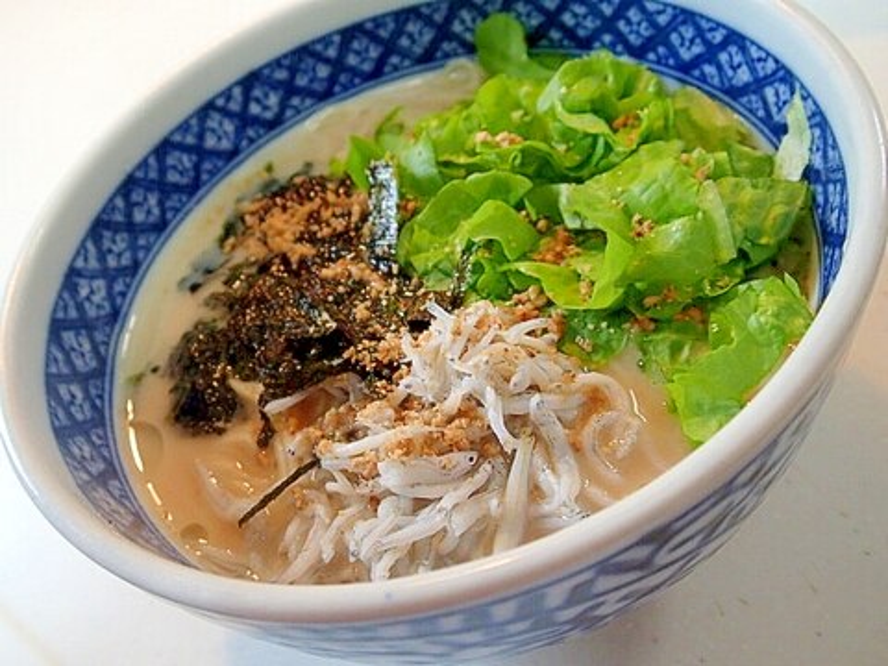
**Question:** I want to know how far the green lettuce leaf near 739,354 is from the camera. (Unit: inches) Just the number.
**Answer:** 14.0

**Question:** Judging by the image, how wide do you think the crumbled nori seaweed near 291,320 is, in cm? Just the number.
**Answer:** 4.5

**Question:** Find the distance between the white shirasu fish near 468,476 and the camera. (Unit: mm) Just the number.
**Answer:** 361

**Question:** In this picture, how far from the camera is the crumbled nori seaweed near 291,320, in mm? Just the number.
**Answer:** 399

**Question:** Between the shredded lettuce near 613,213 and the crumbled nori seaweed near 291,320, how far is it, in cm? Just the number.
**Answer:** 7.3

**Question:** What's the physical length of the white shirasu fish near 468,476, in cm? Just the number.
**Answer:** 7.3

